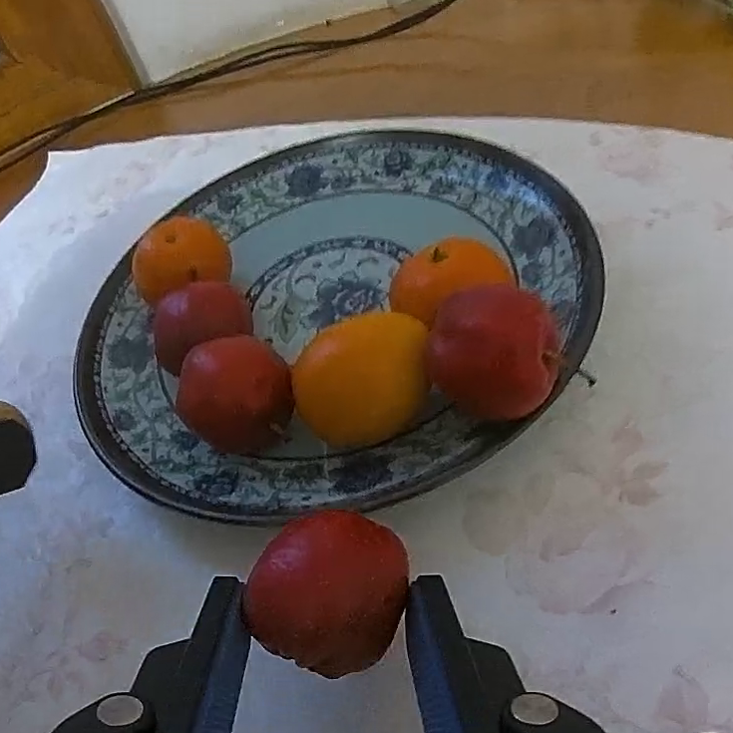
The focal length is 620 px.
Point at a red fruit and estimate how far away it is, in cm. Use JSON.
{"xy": [327, 587], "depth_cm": 10.7}
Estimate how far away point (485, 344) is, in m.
0.130
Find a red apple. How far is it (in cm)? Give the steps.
Location: (210, 308)
Endpoints: (154, 344), (243, 294)
Size in pixels = √((243 - 154)² + (344 - 294)²) = 102 px
Physical size ≈ 3.2 cm
Distance = focal length · physical size / size in pixels = 620 · 3.2 / 102 = 19.5 cm
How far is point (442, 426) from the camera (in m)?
0.159
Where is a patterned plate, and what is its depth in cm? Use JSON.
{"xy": [321, 218], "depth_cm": 22.9}
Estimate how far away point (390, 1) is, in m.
0.417
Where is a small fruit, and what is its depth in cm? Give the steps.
Location: (232, 399)
Endpoints: (234, 336), (234, 453)
Size in pixels = 453 - 336 = 117 px
Physical size ≈ 3.1 cm
Distance = focal length · physical size / size in pixels = 620 · 3.1 / 117 = 16.4 cm
